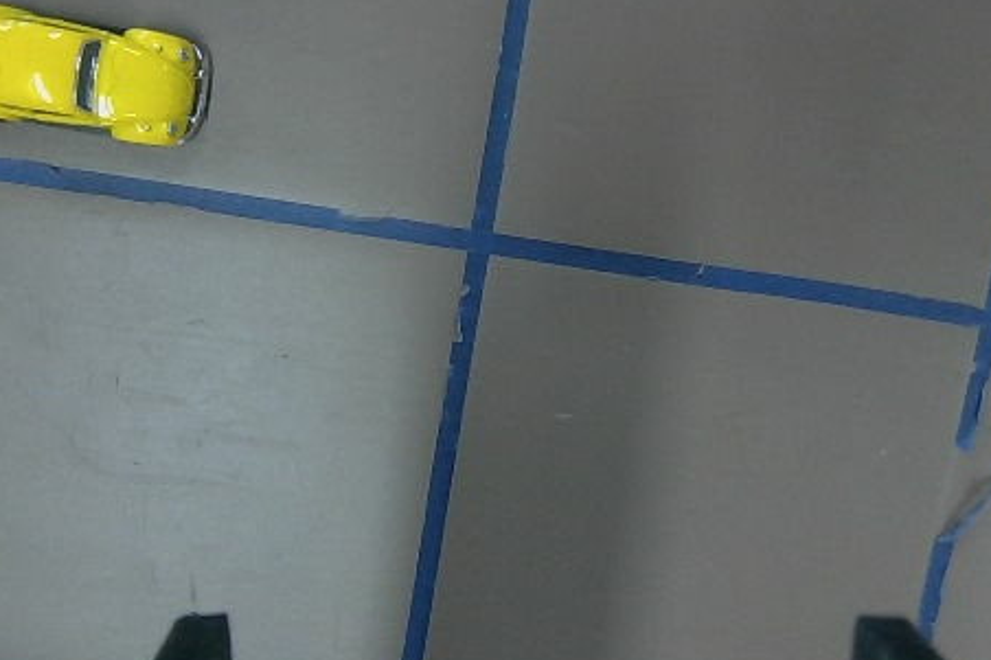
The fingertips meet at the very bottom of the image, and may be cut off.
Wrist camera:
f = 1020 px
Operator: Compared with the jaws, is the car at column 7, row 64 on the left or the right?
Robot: left
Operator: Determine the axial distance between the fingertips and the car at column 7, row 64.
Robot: 26.4 centimetres
